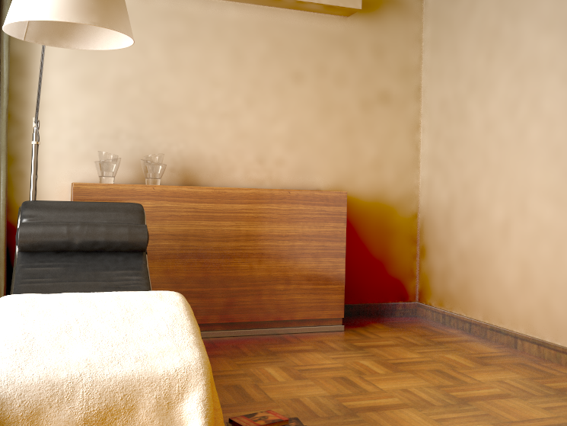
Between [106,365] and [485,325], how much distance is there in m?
2.91

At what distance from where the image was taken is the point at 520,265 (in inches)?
154

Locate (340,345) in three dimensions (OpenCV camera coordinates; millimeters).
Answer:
(333, 765, 3948)

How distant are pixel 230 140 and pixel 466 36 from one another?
5.73 feet

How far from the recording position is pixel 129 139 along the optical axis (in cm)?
433

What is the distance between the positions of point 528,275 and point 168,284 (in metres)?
2.09

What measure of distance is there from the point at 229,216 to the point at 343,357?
1.09 metres

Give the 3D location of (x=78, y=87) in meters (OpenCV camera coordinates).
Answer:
(-1.28, -0.79, 4.22)

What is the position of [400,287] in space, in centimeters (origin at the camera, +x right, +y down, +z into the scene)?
(87, 55, 499)

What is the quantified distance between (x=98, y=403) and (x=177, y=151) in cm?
276

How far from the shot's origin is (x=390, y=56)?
4901 millimetres

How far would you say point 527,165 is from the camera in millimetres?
3838

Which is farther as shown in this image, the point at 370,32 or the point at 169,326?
the point at 370,32

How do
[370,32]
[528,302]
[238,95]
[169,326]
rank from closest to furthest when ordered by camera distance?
[169,326], [528,302], [238,95], [370,32]

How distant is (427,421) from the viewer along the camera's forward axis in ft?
8.66

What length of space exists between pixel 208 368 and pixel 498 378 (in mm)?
1830

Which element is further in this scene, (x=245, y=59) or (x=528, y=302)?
(x=245, y=59)

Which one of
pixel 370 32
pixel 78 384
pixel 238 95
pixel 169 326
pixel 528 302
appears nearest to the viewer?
pixel 78 384

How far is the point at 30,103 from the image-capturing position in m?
4.14

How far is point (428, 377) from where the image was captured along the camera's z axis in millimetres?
3275

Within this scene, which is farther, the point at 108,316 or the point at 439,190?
the point at 439,190

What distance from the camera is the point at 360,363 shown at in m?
3.52

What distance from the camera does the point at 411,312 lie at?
5.01 meters
